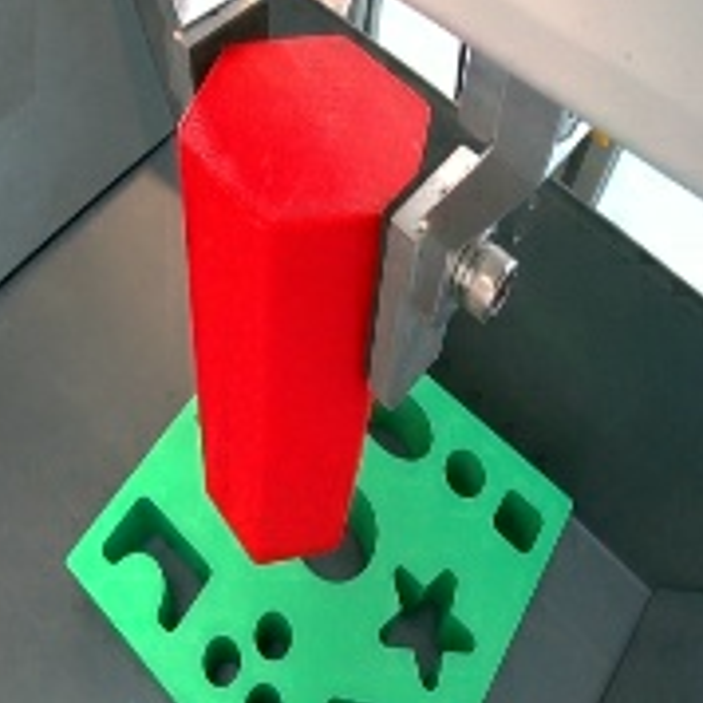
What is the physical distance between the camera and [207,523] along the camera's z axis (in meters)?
0.375

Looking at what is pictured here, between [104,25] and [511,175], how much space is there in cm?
53.6

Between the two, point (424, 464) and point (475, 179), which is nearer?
point (475, 179)

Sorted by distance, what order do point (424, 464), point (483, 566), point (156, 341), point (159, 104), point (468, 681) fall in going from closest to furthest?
point (468, 681), point (483, 566), point (424, 464), point (156, 341), point (159, 104)

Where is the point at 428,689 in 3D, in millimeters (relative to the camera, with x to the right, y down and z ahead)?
(46, 154, 373)

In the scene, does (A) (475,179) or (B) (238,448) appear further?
(B) (238,448)

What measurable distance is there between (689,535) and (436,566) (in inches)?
6.60

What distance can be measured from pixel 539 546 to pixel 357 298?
0.304m

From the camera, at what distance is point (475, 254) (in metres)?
0.117

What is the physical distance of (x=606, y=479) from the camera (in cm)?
44.0

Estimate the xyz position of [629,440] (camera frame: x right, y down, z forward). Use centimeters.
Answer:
(17.9, 4.4, 41.9)

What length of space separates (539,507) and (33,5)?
499 millimetres

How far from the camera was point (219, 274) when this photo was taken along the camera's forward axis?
0.136 meters

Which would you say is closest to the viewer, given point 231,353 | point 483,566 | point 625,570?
point 231,353

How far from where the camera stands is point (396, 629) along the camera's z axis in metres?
0.410

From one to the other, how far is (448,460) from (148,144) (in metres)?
0.353

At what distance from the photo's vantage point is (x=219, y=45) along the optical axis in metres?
0.142

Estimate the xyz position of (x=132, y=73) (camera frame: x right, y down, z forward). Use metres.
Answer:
(-0.201, -0.192, 0.555)

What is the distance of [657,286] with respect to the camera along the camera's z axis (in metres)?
0.377

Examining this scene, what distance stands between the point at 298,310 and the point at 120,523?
0.939ft

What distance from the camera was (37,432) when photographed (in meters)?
0.439

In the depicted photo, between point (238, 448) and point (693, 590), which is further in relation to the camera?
point (693, 590)

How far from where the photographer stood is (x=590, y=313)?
40.7 cm
